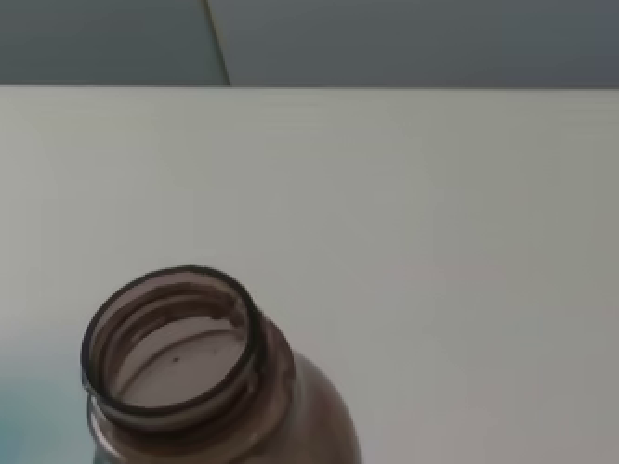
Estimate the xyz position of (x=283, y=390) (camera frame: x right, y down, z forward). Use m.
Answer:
(-0.006, 0.035, 0.254)

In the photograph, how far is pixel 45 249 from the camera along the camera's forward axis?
1.784 feet

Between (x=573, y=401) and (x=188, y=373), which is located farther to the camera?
(x=573, y=401)

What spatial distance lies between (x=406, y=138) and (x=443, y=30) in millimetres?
164

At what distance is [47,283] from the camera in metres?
0.53

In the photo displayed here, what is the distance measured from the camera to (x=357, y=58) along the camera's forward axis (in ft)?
2.38

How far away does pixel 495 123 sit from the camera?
1.818ft

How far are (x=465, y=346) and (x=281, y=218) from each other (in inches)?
4.45

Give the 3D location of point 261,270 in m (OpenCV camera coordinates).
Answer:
(-0.022, 0.017, 0.518)

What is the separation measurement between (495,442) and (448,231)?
108 mm

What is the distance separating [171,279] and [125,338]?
0.054 ft

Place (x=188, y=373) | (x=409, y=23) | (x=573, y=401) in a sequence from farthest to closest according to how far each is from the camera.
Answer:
(x=409, y=23)
(x=573, y=401)
(x=188, y=373)

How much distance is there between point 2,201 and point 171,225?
0.291 feet

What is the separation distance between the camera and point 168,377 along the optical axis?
0.842ft

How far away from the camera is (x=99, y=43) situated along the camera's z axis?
756 mm

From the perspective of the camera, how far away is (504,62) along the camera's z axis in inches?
27.98

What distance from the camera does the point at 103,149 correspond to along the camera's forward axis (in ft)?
1.90

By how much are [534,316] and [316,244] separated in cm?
10.6

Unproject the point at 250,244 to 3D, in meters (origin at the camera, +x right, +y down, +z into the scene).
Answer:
(-0.027, 0.006, 0.528)

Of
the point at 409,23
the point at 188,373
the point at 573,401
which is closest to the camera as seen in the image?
the point at 188,373

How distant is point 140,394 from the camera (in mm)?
253

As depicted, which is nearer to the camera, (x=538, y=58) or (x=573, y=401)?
(x=573, y=401)
